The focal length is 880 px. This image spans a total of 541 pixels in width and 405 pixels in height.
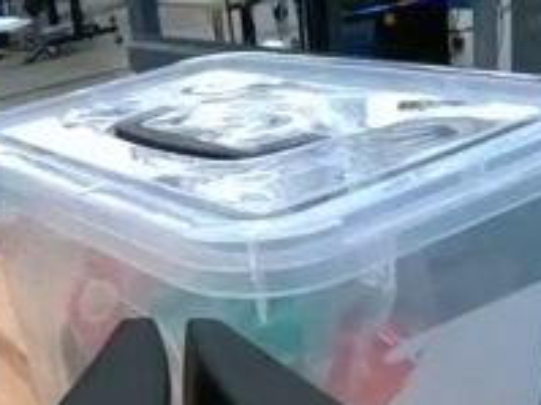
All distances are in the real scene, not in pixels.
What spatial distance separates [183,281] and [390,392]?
0.287ft

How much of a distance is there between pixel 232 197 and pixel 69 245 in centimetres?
9.7

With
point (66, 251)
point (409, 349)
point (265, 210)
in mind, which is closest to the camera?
point (265, 210)

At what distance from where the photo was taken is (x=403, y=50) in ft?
11.650

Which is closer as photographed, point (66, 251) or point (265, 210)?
point (265, 210)

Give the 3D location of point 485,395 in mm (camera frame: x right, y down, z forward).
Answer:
(75, 70, 339)

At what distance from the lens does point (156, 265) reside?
267mm

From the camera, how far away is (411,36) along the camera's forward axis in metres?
3.555

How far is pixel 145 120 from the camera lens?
38.8cm

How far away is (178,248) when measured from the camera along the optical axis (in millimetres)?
258

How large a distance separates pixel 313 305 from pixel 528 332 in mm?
112

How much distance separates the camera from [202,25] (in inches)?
90.19

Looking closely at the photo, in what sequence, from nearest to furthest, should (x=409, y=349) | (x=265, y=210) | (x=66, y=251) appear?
(x=265, y=210), (x=409, y=349), (x=66, y=251)

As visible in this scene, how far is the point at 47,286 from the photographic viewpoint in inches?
15.17

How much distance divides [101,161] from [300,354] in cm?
11.3

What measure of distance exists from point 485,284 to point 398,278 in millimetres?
44

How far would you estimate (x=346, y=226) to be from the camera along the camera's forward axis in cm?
25.4

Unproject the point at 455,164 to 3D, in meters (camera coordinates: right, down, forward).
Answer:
(0.054, -0.011, 0.287)

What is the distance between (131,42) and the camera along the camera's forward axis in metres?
2.244

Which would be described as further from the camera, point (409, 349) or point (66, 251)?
point (66, 251)

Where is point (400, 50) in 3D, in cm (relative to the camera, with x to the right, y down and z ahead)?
(47.4, -57.8, 354.9)

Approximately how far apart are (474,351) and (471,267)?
3.6 centimetres
